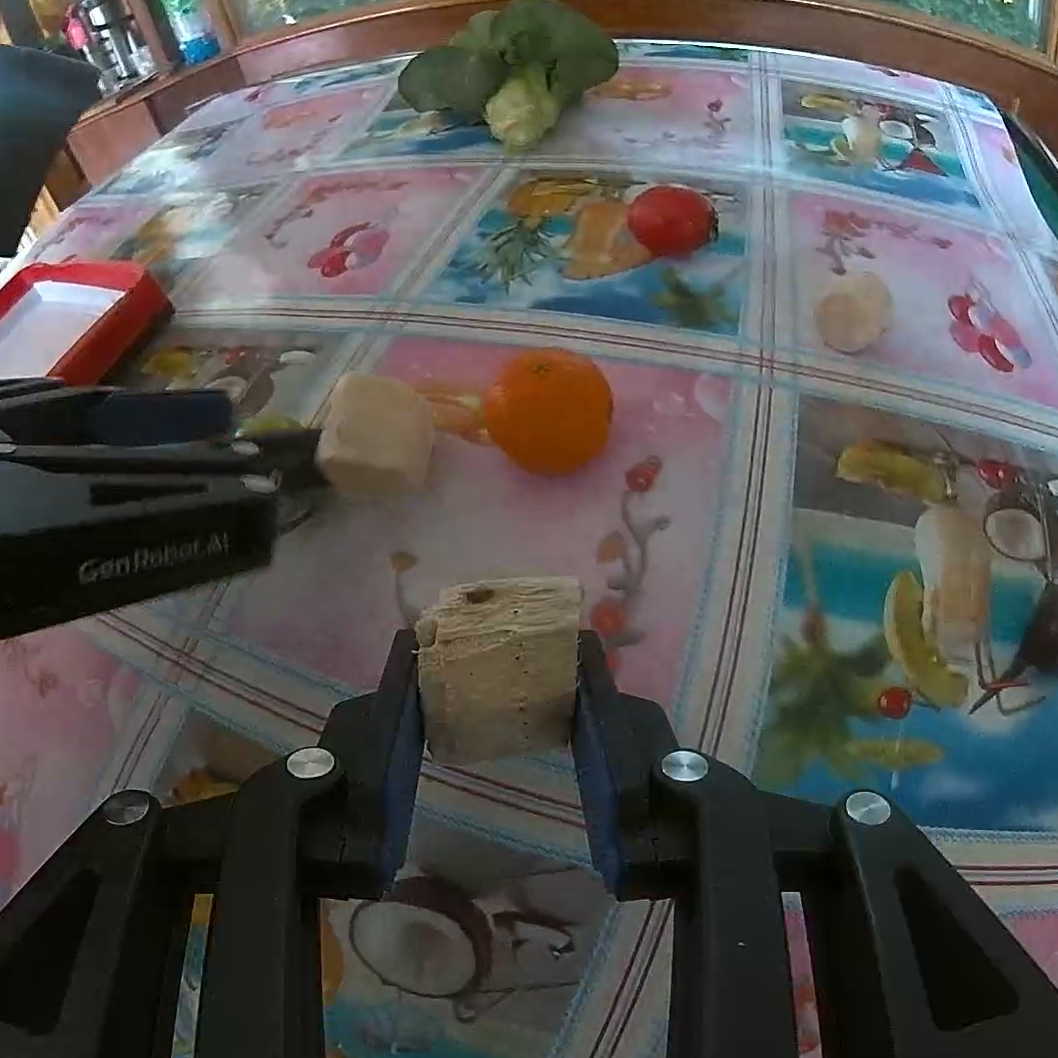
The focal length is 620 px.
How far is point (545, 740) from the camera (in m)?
0.103
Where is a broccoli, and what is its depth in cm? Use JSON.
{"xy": [510, 66], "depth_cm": 28.9}
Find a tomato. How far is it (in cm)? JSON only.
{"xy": [673, 221], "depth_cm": 21.3}
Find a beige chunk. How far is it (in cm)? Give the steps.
Pixel: (500, 667)
Opposite edges: (417, 676), (577, 664)
Apparent size = sqrt((577 - 417)^2 + (676 - 664)^2) = 160 px
Actual size: about 2.7 cm
Depth = focal length * actual size / apparent size = 620 * 2.7 / 160 = 10.5 cm
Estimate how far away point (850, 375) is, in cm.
17.8
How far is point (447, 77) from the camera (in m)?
0.311
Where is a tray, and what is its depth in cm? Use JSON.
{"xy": [80, 311], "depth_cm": 30.6}
